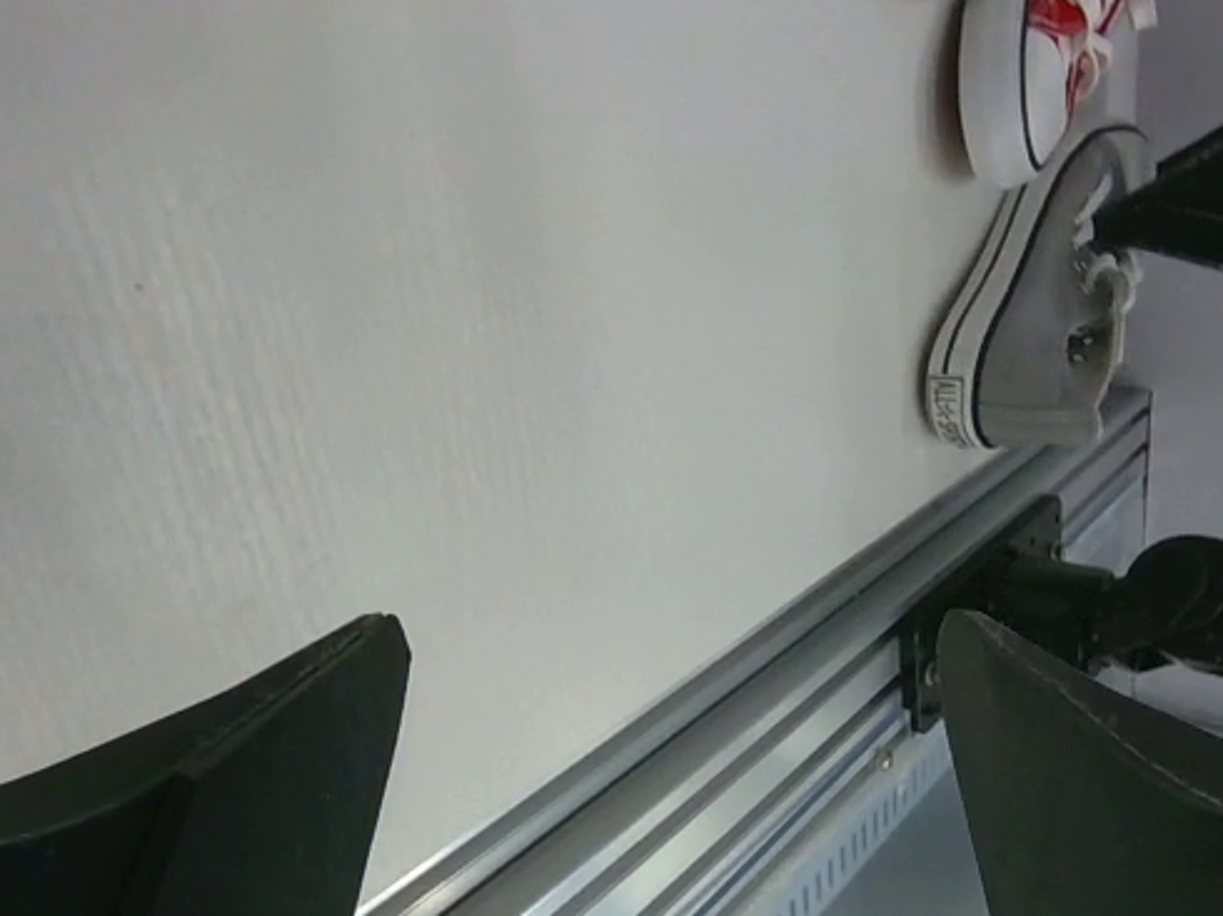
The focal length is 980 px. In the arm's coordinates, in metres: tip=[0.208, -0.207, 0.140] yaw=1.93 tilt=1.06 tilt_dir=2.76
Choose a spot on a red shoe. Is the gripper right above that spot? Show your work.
Red shoe: at (1034, 38)
Spot straight below the gripper: (267, 537)
Offset right in the image ~ 0.336 m
Offset up in the image ~ 0.174 m
Image right, in the arm's axes = (cos(yaw), sin(yaw)) = (cos(1.93), sin(1.93)) = (-0.352, 0.936)
Image up, in the arm's axes = (-sin(yaw), cos(yaw)) = (-0.936, -0.352)
Move = offset right * image right + offset up * image up = 0.336 * (-0.352, 0.936) + 0.174 * (-0.936, -0.352) = (-0.281, 0.253) m
Target = tip + move = (0.208, -0.207) + (-0.281, 0.253) = (-0.073, 0.046) m
Distance to move = sqrt((-0.281)**2 + 0.253**2) = 0.378 m
Lined up (within 0.02 m)? 0.378 >= 0.02, so no
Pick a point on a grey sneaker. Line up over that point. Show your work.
Grey sneaker: at (1029, 343)
Spot straight below the gripper: (267, 537)
Offset right in the image ~ 0.357 m
Offset up in the image ~ 0.044 m
Image right, in the arm's axes = (cos(yaw), sin(yaw)) = (cos(1.93), sin(1.93)) = (-0.352, 0.936)
Image up, in the arm's axes = (-sin(yaw), cos(yaw)) = (-0.936, -0.352)
Move = offset right * image right + offset up * image up = 0.357 * (-0.352, 0.936) + 0.044 * (-0.936, -0.352) = (-0.167, 0.319) m
Target = tip + move = (0.208, -0.207) + (-0.167, 0.319) = (0.041, 0.112) m
Distance to move = sqrt((-0.167)**2 + 0.319**2) = 0.360 m
Lined up before the move (within 0.02 m)? 0.360 >= 0.02, so no
